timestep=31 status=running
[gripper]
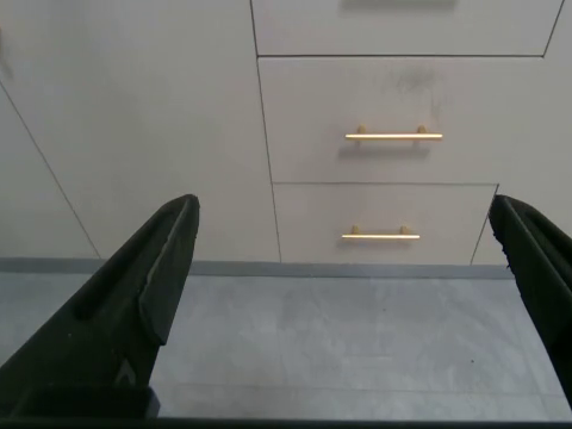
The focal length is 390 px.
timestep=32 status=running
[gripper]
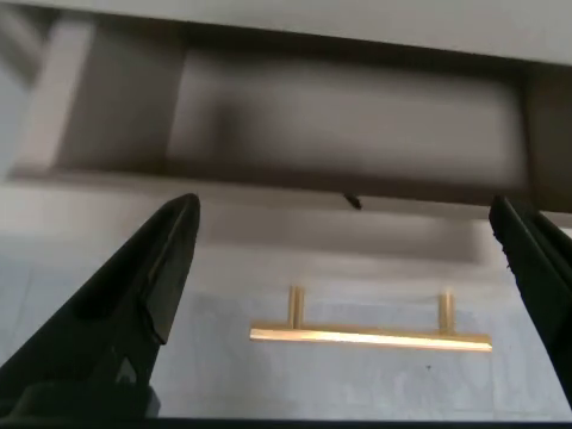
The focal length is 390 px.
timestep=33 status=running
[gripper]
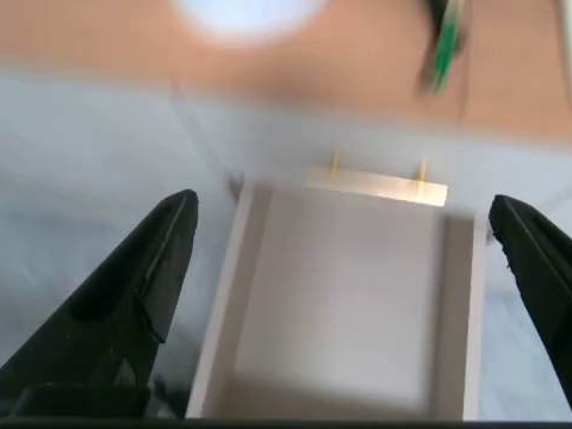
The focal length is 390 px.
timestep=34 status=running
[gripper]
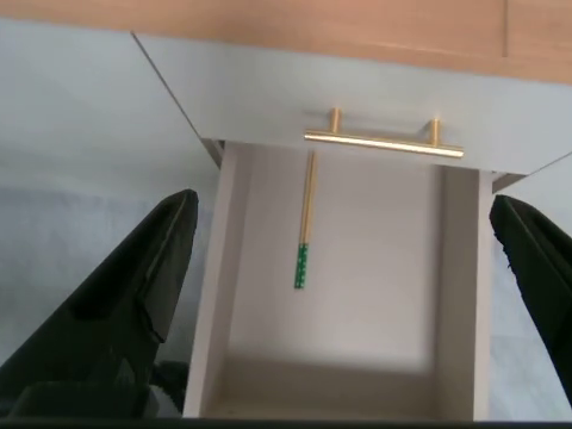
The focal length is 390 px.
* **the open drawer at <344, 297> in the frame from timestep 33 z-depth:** 0.630 m.
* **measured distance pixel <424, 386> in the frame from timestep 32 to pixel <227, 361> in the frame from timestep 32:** 0.308 m.
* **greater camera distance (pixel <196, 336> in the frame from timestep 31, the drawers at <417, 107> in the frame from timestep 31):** Pixel <196, 336> in the frame from timestep 31.
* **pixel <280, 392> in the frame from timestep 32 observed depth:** 0.593 m.
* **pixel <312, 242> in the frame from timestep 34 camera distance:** 0.594 m.
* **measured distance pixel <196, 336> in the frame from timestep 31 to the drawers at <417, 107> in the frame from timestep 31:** 0.600 m.
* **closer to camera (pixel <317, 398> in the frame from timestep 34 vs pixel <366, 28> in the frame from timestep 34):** Pixel <366, 28> in the frame from timestep 34.
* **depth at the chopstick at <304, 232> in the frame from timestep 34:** 0.588 m.
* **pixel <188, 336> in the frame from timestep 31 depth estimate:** 0.803 m.
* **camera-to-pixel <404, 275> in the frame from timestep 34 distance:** 0.571 m.
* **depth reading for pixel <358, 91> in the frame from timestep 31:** 0.560 m.
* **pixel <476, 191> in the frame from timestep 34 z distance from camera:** 0.495 m.
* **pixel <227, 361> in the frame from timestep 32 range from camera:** 0.606 m.
